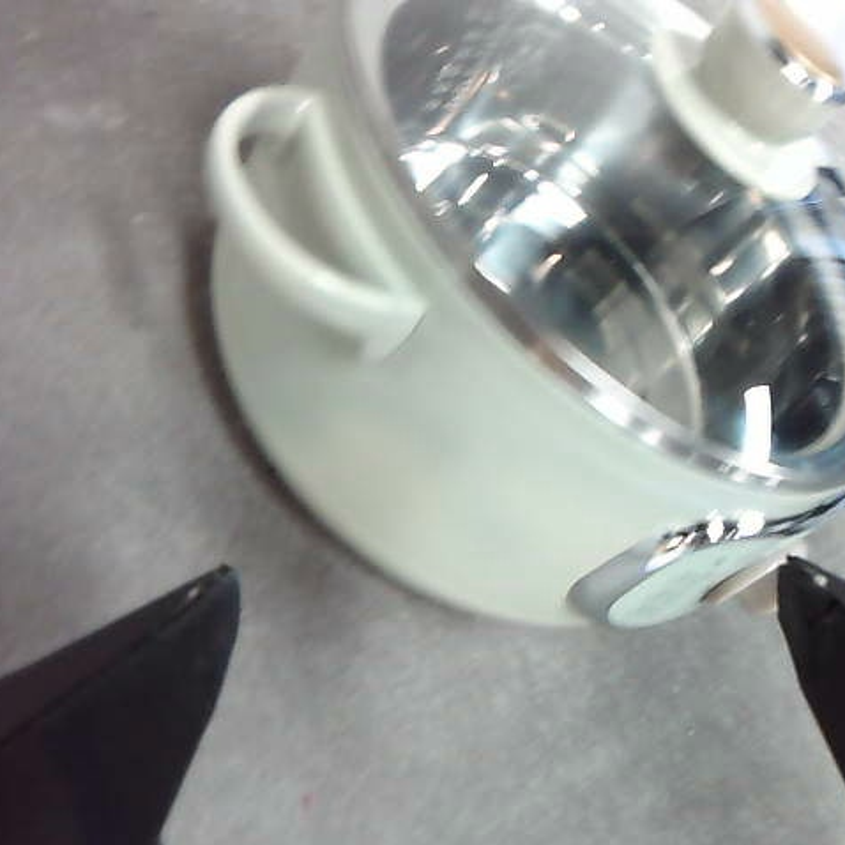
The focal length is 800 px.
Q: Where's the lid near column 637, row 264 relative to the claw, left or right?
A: right
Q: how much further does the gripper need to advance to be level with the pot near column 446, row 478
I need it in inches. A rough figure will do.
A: About 4 in.
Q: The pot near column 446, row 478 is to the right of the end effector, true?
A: No.
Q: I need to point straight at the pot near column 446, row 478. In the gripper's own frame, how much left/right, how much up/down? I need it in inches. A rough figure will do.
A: 1 in left, 1 in down.
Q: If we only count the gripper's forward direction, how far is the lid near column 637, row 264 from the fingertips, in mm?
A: 283 mm forward.
